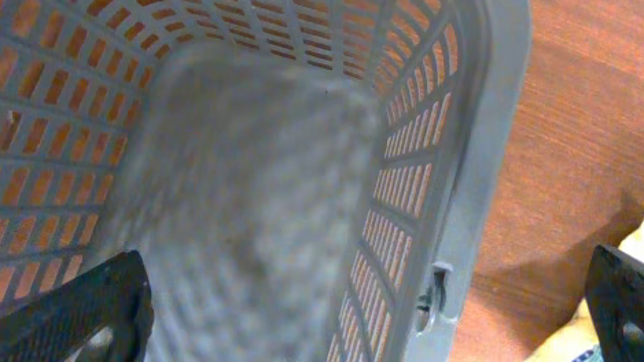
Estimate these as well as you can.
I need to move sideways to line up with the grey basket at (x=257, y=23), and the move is 3.6 in left.
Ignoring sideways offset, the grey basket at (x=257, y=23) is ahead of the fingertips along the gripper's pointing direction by 11.3 in.
